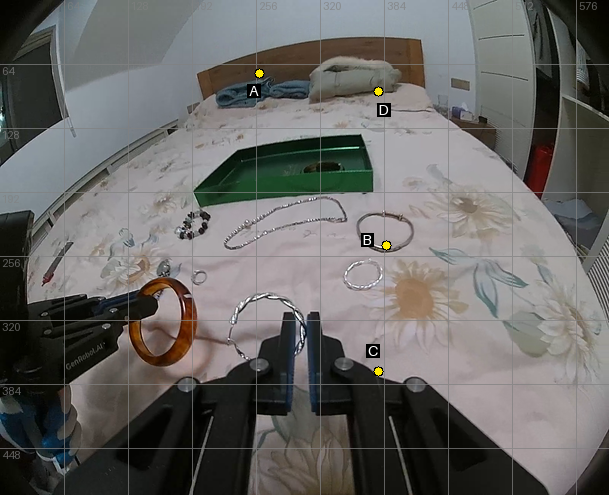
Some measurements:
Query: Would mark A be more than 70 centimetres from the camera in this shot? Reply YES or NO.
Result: YES
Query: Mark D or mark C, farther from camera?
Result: mark D
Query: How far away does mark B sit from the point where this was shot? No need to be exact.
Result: 24 centimetres
